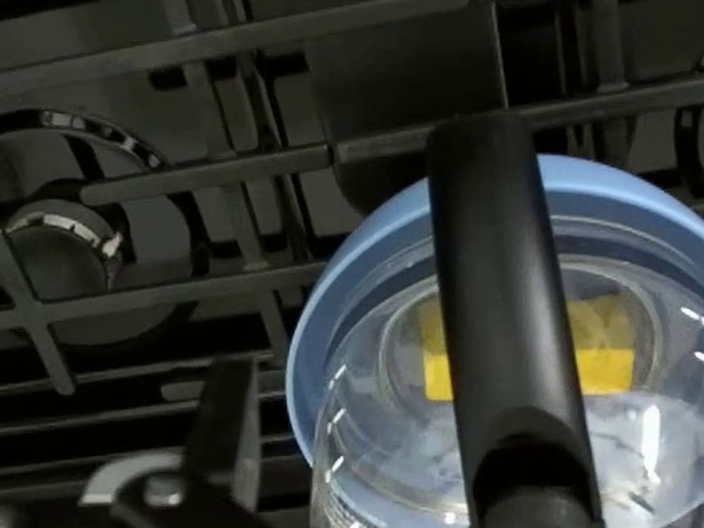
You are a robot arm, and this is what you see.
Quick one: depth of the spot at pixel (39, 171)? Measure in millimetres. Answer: 432 mm
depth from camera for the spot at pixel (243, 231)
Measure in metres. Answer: 0.402 m
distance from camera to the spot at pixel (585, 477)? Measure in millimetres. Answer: 206 mm
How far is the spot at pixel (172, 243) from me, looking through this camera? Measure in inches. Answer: 17.4 in
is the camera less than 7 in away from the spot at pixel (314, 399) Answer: no
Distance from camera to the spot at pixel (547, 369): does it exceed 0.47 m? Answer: no
